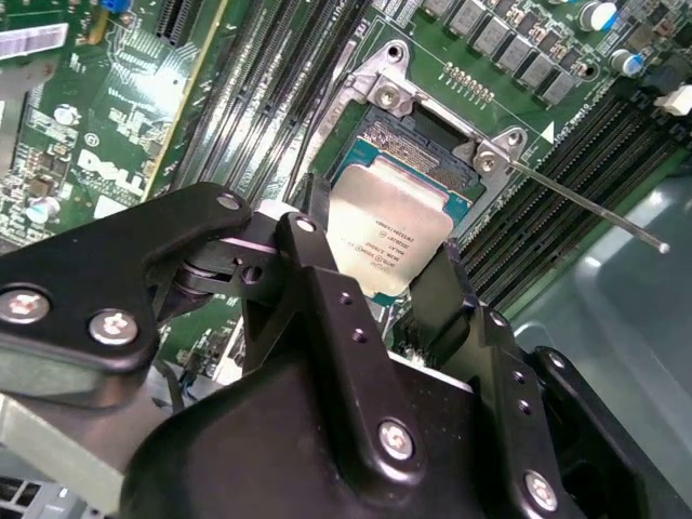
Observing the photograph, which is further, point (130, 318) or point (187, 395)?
point (187, 395)

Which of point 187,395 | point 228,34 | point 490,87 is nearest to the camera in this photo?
point 228,34

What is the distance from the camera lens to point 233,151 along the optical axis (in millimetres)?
165

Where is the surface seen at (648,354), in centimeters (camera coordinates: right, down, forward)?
(10.6, 3.4, 14.8)

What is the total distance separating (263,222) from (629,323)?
5.55 inches

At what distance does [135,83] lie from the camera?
15.4cm

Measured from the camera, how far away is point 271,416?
6.3 centimetres

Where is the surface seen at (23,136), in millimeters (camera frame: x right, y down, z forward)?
(-125, -47, 165)

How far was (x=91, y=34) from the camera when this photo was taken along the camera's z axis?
0.439 feet

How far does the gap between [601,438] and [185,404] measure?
0.604 feet

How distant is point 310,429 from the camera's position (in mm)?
64

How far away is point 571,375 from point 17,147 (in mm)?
210

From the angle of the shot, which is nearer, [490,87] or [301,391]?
[301,391]

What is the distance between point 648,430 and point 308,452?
0.427ft

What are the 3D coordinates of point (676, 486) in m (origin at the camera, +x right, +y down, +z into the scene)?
(0.096, 0.066, 0.123)

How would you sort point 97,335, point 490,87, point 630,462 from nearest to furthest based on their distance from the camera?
point 97,335 < point 630,462 < point 490,87

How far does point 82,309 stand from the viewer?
2.39 inches

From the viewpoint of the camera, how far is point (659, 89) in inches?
5.30

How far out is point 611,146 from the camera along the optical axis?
161mm

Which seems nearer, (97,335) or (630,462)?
(97,335)

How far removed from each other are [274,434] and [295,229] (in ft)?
0.181

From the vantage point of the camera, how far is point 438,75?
0.494 ft

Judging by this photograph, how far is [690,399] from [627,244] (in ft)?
0.226
